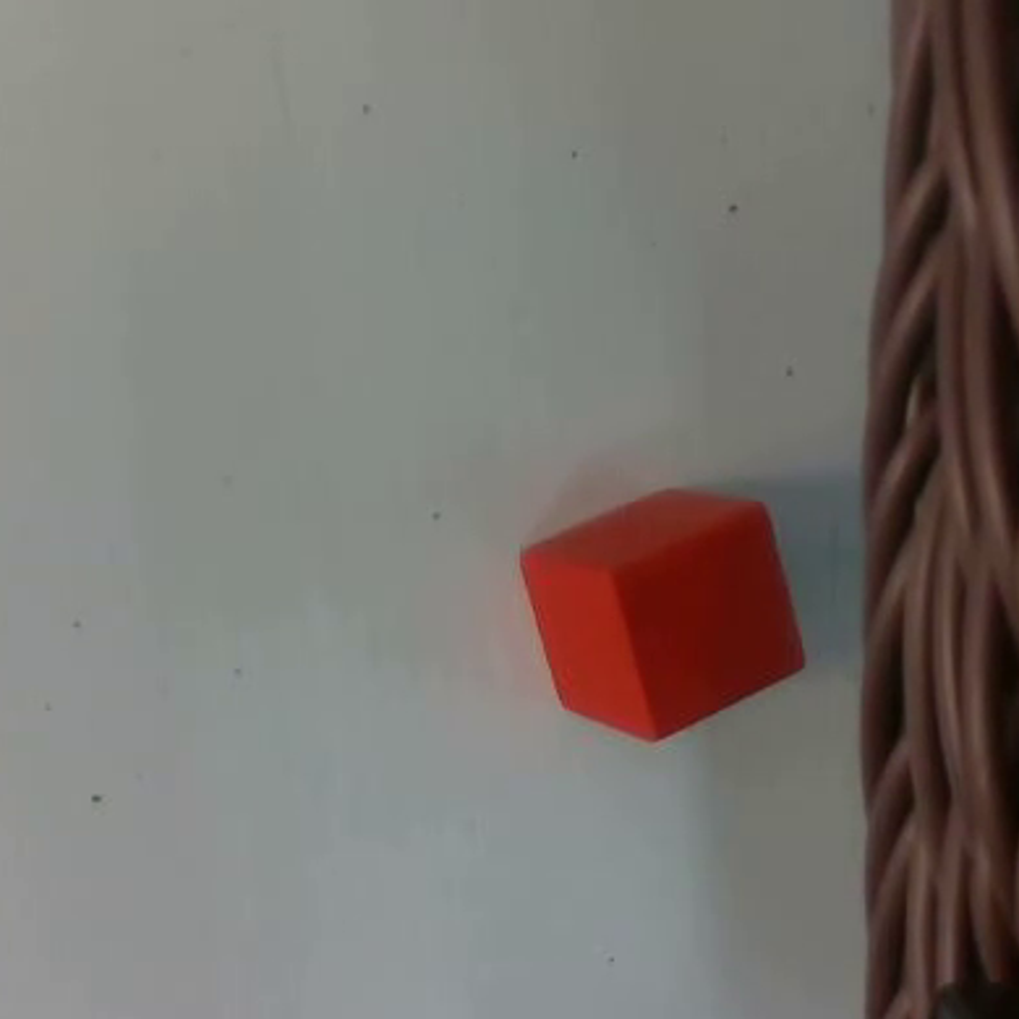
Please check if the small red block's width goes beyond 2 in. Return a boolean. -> false
